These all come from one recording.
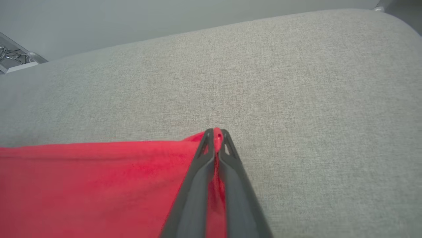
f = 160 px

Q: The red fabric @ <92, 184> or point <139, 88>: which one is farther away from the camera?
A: Point <139, 88>
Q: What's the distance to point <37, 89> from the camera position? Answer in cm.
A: Approx. 28.1 centimetres
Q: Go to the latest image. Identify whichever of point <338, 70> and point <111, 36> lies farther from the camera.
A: Point <111, 36>
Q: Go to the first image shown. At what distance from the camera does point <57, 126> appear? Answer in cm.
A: Approx. 22.5 centimetres
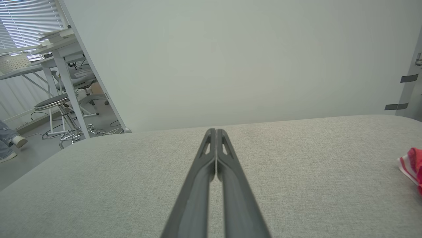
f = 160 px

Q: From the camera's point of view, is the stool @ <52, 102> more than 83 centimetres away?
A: Yes
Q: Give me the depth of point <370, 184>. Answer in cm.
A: Approx. 21.8 centimetres
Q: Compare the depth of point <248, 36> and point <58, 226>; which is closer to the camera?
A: Point <58, 226>
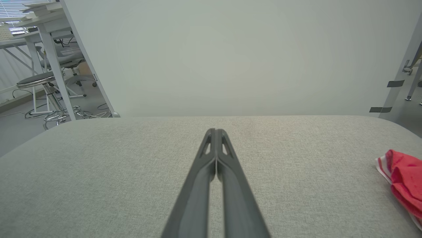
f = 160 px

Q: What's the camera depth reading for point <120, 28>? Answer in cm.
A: Approx. 62.0 centimetres
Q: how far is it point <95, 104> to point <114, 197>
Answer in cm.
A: Approx. 199.8 centimetres
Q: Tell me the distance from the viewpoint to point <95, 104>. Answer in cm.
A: Approx. 184.8 centimetres
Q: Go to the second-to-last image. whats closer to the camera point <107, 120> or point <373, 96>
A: Point <373, 96>
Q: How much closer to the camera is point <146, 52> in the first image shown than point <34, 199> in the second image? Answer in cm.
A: 6.5 centimetres
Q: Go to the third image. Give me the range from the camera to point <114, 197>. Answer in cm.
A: Approx. 25.8 centimetres
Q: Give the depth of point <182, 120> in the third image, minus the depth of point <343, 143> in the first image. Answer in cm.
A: 31.6 centimetres
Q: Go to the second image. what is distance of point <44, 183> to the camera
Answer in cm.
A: Approx. 38.6 centimetres
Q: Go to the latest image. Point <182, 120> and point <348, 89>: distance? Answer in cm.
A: Approx. 55.3 centimetres
